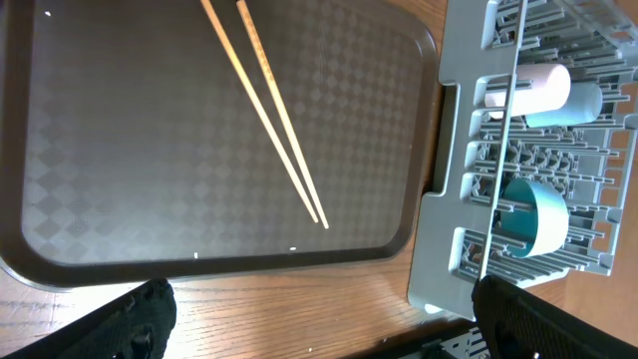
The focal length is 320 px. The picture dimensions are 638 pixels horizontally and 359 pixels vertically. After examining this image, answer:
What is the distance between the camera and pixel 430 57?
419mm

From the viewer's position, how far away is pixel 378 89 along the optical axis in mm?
386

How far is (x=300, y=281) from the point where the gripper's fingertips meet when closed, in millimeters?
280

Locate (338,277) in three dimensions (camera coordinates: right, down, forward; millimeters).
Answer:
(21, 118, 392)

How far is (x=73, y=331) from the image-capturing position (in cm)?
6.4

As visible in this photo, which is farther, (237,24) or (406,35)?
(406,35)

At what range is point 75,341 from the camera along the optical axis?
0.06m

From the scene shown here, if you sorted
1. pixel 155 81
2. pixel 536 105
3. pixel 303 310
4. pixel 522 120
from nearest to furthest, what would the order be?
pixel 155 81 < pixel 303 310 < pixel 536 105 < pixel 522 120

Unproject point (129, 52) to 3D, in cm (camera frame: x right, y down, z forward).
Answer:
(-14.8, -9.9, 24.7)

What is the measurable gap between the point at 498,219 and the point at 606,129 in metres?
0.37

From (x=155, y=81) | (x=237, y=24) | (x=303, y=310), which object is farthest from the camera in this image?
(x=303, y=310)

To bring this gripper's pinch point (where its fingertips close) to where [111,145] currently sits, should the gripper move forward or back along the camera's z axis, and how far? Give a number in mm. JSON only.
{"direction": "forward", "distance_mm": 153}

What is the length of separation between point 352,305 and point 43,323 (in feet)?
1.00

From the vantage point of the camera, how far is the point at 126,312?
0.08 metres

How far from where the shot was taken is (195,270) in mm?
294

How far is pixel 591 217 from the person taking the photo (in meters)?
0.66

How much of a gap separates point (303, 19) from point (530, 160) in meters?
0.46

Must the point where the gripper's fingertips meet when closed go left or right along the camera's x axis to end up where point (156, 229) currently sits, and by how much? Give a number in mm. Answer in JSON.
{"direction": "left", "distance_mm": 140}

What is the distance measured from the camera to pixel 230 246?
0.31 meters

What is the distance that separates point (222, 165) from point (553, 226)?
43.3cm

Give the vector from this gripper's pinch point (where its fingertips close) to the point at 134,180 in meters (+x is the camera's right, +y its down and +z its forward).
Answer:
(-0.151, -0.033, 0.165)

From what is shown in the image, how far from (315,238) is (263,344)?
0.12 metres

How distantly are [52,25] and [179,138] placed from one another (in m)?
0.11

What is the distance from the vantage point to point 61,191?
23.6 cm

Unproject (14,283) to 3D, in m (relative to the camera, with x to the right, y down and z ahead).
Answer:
(-0.219, 0.074, 0.229)

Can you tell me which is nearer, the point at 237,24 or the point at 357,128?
the point at 237,24

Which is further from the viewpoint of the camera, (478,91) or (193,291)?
(478,91)
